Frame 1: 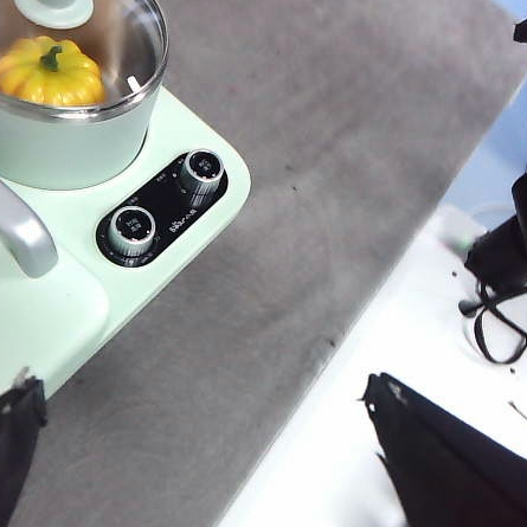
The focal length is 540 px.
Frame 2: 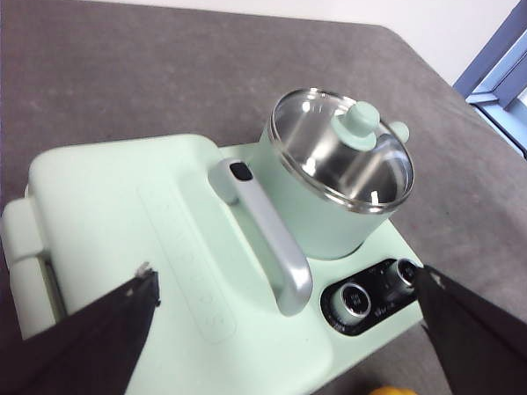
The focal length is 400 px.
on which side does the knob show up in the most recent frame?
right
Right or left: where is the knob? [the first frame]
left
